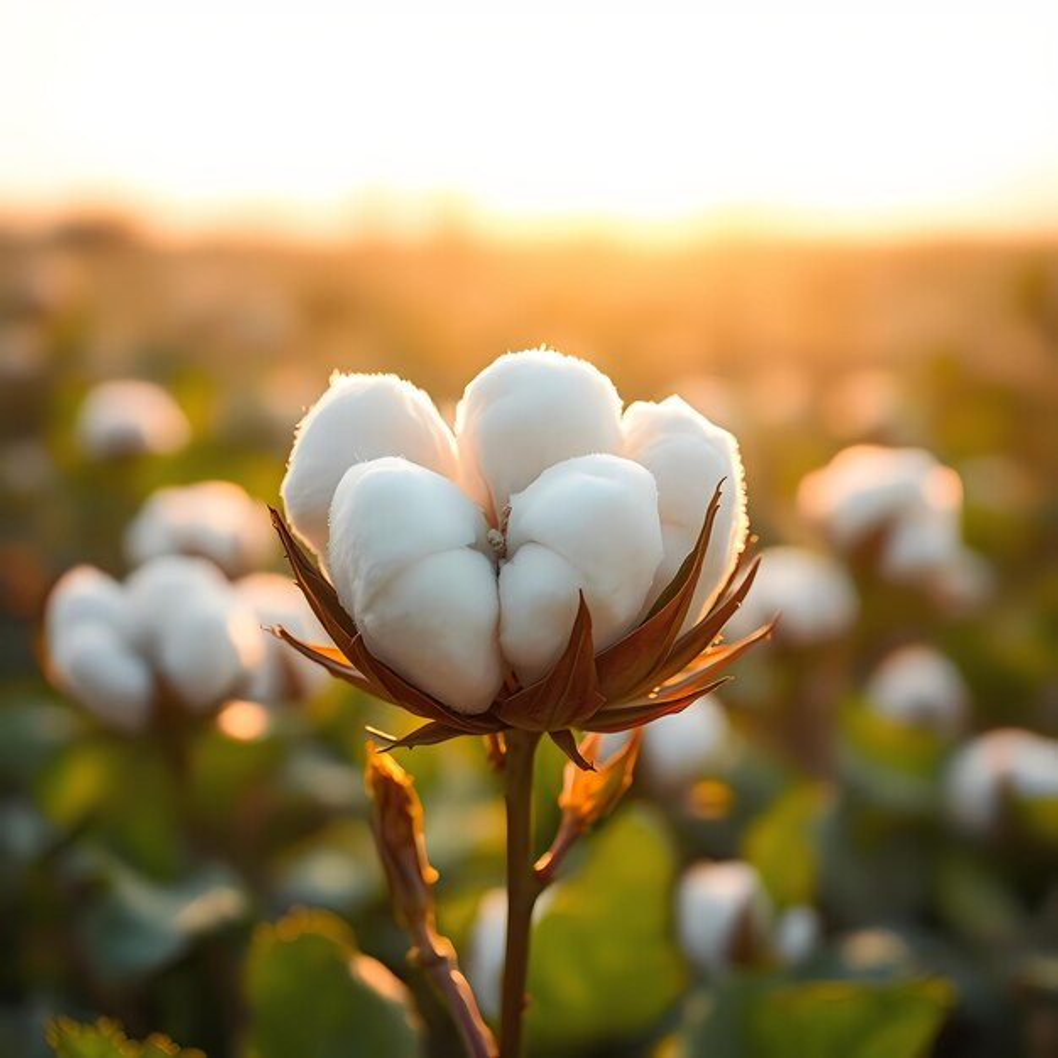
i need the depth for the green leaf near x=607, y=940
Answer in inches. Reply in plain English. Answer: In this image, the depth of the green leaf near x=607, y=940 is roughly 18 in.
